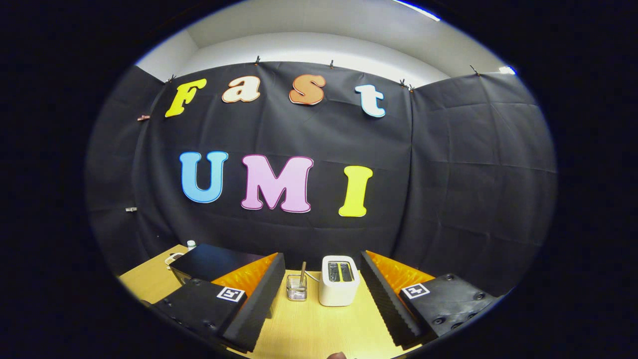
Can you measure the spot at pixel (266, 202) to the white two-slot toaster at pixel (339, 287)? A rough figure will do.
58 cm.
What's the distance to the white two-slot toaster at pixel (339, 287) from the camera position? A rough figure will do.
42 cm.
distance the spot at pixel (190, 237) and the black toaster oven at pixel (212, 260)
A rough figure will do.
55 cm.
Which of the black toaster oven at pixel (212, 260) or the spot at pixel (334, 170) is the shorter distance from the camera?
The black toaster oven at pixel (212, 260).
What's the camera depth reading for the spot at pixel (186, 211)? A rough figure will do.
71 cm.
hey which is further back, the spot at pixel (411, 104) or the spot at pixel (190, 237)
The spot at pixel (411, 104).
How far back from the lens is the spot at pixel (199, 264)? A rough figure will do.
37 cm.
